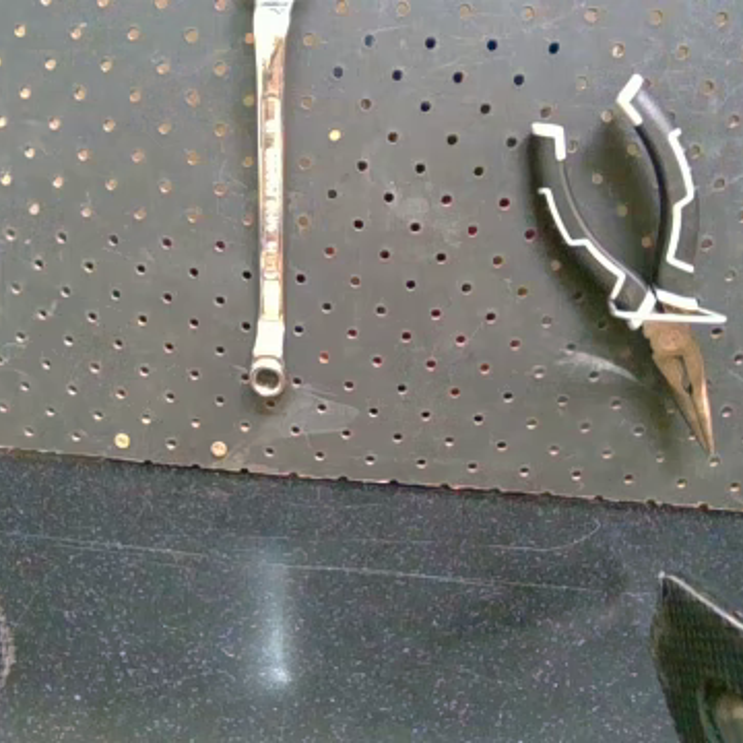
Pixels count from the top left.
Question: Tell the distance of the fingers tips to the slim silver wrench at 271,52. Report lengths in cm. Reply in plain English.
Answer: From the end effector fingertips to the slim silver wrench at 271,52 it is 25.1 cm.

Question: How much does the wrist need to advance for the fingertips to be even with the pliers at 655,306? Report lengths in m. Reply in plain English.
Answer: The along-axis distance from the fingertips to the pliers at 655,306 works out to 0.215 m.

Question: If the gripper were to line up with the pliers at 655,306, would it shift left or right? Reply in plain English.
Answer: The pliers at 655,306 lies to the gripper's right.

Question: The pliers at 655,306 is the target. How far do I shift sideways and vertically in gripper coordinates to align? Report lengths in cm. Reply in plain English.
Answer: Aligning the claw with the pliers at 655,306 in gripper coordinates takes 13.7 cm to the right and 3.1 cm down.

